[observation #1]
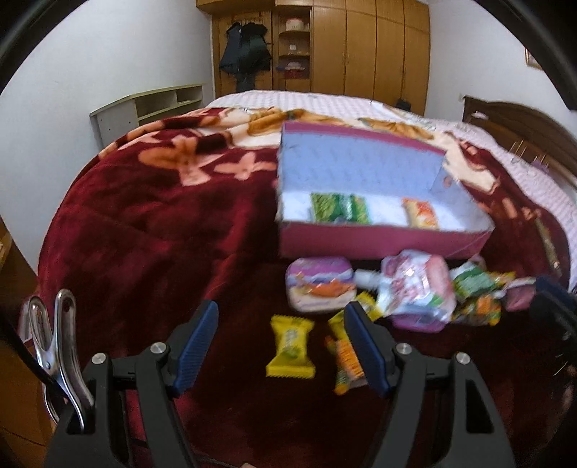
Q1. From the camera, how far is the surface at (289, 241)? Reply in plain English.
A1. The camera is separated from the surface at (289, 241) by 19.8 cm.

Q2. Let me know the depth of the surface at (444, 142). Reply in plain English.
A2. From where the picture was taken, the surface at (444, 142) is about 57.9 cm away.

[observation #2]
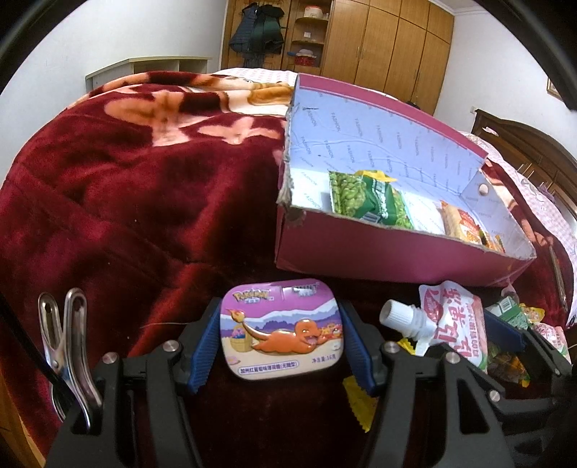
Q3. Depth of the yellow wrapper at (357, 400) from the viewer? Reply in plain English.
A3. The depth of the yellow wrapper at (357, 400) is 8.5 cm.

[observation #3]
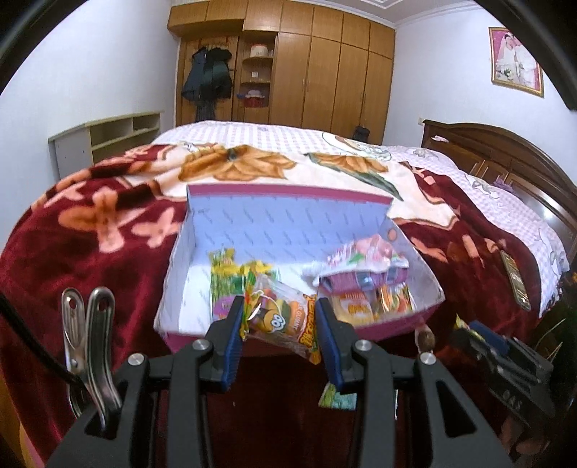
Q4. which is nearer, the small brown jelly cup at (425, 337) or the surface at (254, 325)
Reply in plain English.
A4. Comparing the small brown jelly cup at (425, 337) and the surface at (254, 325), the smaller distance from the camera belongs to the surface at (254, 325).

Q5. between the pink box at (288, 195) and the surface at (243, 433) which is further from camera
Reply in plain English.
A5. Of the two, the pink box at (288, 195) and the surface at (243, 433), the farther is the pink box at (288, 195).

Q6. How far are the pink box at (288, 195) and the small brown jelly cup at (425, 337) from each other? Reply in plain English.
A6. The pink box at (288, 195) and the small brown jelly cup at (425, 337) sit about 24.1 cm from each other.

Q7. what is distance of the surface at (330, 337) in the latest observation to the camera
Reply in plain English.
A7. The camera is separated from the surface at (330, 337) in the latest observation by 8.4 cm.

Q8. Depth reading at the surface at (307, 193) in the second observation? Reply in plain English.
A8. Along the camera's viewing axis, the surface at (307, 193) in the second observation is 18.1 cm out.

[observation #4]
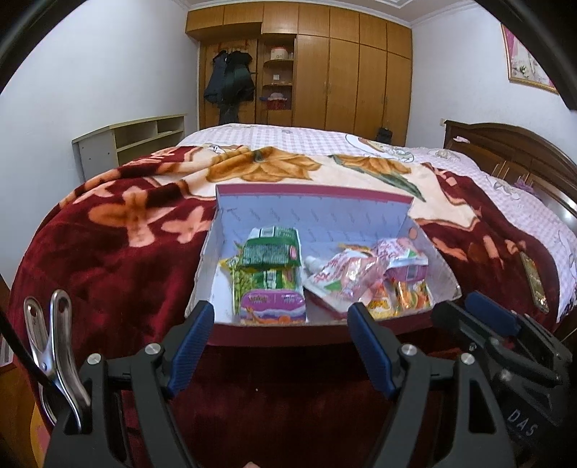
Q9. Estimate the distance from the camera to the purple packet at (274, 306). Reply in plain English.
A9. The camera is separated from the purple packet at (274, 306) by 19.1 cm.

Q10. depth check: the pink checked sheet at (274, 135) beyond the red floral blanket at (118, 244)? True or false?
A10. true

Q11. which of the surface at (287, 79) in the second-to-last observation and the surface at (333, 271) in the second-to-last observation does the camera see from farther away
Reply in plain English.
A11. Between the surface at (333, 271) in the second-to-last observation and the surface at (287, 79) in the second-to-last observation, the one that lies farther from the camera is the surface at (287, 79) in the second-to-last observation.

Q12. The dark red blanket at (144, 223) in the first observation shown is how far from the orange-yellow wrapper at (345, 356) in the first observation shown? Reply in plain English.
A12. The distance from the orange-yellow wrapper at (345, 356) in the first observation shown to the dark red blanket at (144, 223) in the first observation shown is 23.5 cm.

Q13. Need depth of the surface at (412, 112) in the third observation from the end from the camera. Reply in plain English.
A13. In camera coordinates, the surface at (412, 112) in the third observation from the end has a depth of 17.7 cm.

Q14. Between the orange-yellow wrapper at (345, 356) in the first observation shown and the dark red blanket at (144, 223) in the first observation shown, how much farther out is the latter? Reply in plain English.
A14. Along the optical axis, the dark red blanket at (144, 223) in the first observation shown is offset behind the orange-yellow wrapper at (345, 356) in the first observation shown by 8.2 cm.

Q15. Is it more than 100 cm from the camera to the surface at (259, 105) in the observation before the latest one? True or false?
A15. true

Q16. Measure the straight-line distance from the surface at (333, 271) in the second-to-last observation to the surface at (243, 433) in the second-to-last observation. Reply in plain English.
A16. The surface at (333, 271) in the second-to-last observation and the surface at (243, 433) in the second-to-last observation are 16.7 cm apart.

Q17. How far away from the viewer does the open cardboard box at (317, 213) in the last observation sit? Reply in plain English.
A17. From the lens, the open cardboard box at (317, 213) in the last observation is about 29.4 cm away.

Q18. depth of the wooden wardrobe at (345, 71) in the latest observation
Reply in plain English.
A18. The picture puts the wooden wardrobe at (345, 71) in the latest observation at a depth of 204.1 cm.

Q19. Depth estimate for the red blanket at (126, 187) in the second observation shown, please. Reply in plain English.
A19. The red blanket at (126, 187) in the second observation shown lies at roughly 13.1 cm from the camera.

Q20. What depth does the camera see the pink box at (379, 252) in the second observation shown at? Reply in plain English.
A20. Looking through the camera, the pink box at (379, 252) in the second observation shown is about 10.8 cm away.

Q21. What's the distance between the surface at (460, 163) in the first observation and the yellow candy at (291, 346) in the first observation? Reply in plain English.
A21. From the surface at (460, 163) in the first observation to the yellow candy at (291, 346) in the first observation it is 74.5 cm.

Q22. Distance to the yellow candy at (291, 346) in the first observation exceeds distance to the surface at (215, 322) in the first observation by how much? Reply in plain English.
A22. The depth of the yellow candy at (291, 346) in the first observation minus the depth of the surface at (215, 322) in the first observation comes out to 3.3 cm.

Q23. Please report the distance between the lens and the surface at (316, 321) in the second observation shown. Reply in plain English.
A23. Looking through the camera, the surface at (316, 321) in the second observation shown is about 10.1 cm away.

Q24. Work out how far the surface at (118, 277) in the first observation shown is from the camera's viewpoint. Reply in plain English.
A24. Seen from the camera, the surface at (118, 277) in the first observation shown lies at a depth of 17.4 cm.

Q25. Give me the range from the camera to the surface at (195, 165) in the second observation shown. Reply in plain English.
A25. Along the camera's viewing axis, the surface at (195, 165) in the second observation shown is 17.5 cm out.

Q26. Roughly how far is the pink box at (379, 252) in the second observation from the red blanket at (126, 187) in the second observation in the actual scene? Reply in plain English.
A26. Taking depth into account, the pink box at (379, 252) in the second observation and the red blanket at (126, 187) in the second observation are 17.2 cm apart.

